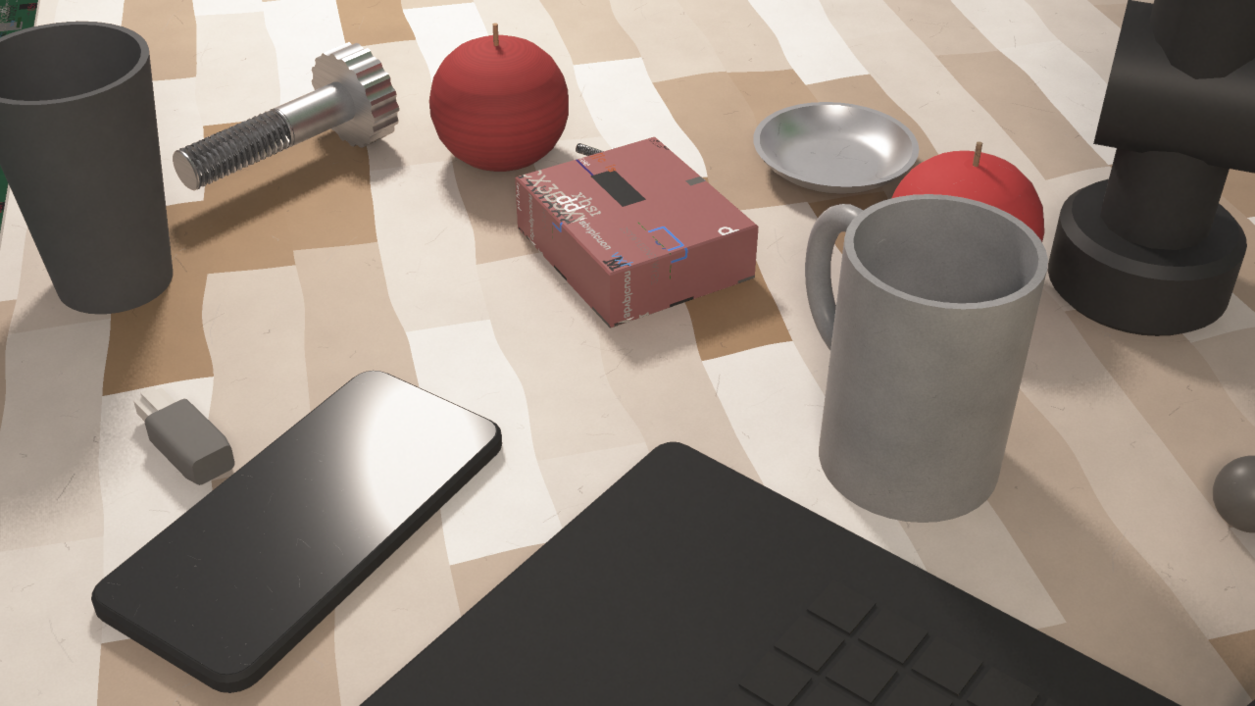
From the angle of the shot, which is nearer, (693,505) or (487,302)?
(693,505)

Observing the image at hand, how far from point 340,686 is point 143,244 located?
229 mm

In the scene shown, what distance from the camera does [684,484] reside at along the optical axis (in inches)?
19.86

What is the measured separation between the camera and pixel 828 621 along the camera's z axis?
0.455 m

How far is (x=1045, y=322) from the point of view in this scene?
59.9 centimetres

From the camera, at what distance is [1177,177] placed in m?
0.559

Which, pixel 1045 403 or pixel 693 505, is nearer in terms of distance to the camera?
pixel 693 505

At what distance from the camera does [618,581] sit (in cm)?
46.9

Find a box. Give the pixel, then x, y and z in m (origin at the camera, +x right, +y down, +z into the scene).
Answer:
(635, 229), at (0.003, -0.051, 0.599)

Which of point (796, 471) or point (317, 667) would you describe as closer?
point (317, 667)

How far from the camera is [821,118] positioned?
2.328ft

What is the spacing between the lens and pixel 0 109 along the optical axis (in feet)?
1.735

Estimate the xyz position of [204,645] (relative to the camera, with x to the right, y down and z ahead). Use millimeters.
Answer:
(-133, 92, 452)

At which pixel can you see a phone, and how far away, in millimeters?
(295, 529), 491 millimeters

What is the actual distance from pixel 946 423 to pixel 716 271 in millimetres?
156

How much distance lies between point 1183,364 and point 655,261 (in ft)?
0.710

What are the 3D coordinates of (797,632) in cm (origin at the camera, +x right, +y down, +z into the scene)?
(5.3, 8.8, 45.2)

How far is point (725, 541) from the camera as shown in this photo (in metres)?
0.483

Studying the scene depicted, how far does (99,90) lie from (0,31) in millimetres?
2232
